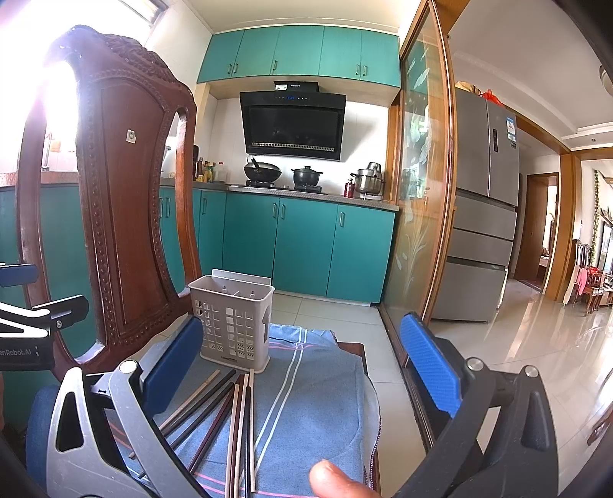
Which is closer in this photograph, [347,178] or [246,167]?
[246,167]

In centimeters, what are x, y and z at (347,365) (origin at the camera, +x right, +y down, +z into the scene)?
(8.5, 22.0, 40.4)

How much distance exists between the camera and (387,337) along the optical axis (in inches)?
52.57

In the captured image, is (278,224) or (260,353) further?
(278,224)

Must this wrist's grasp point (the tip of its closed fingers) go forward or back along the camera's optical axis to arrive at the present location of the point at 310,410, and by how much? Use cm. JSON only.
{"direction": "forward", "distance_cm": 17.8}

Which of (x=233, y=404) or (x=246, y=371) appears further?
(x=246, y=371)

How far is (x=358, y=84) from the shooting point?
1.591 m

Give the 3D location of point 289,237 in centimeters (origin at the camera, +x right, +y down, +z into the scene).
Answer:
(-10.2, -8.6, 171.4)

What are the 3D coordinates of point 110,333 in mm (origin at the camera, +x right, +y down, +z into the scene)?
(-286, 124, 245)

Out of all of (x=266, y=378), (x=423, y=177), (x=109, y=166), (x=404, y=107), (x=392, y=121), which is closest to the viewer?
(x=109, y=166)

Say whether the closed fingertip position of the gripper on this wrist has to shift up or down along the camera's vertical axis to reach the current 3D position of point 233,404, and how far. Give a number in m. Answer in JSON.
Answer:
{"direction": "down", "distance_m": 0.202}

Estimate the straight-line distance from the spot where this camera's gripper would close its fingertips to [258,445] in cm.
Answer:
25.4

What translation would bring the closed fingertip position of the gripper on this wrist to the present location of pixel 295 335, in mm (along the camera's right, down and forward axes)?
(-17, 158, 378)

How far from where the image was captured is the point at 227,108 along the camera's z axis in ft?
6.820

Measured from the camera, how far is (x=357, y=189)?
6.575ft

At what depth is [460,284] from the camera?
4.767 ft

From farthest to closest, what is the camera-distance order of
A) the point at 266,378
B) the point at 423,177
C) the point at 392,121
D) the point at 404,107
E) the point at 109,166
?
the point at 392,121, the point at 404,107, the point at 423,177, the point at 266,378, the point at 109,166

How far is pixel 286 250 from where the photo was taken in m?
1.734

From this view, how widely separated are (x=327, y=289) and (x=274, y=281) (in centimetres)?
40.6

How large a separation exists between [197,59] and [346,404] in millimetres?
2607

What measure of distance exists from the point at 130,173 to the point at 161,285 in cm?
21.5

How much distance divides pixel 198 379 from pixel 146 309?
15.2 cm

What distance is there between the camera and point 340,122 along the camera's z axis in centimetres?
177.9

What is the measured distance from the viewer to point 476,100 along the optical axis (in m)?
1.192

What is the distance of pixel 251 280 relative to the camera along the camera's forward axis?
16.86 inches

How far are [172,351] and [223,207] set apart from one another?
5.694ft

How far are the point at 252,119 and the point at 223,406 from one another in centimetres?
212.8
